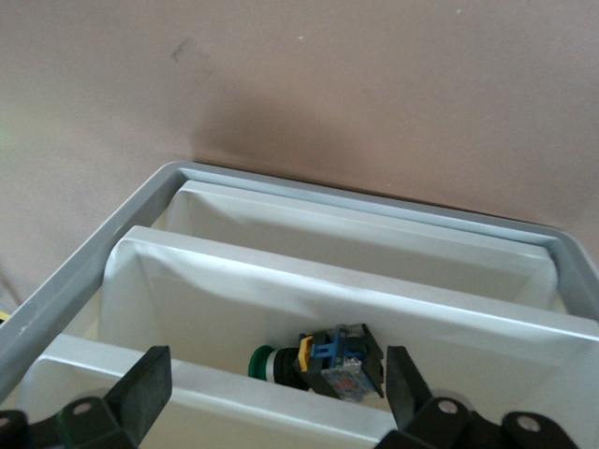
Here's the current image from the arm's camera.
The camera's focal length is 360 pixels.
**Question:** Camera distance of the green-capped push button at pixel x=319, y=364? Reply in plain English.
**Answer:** Close to 20.3 cm.

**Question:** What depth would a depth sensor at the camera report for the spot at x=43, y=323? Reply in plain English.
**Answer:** Approximately 16.3 cm.

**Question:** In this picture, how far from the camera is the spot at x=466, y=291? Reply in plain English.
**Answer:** The spot at x=466, y=291 sits about 25.8 cm away.

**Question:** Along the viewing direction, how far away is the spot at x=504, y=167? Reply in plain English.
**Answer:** About 21.9 cm.

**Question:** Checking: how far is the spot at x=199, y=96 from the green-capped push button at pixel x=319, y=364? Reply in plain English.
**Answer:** Somewhere around 18.3 cm.

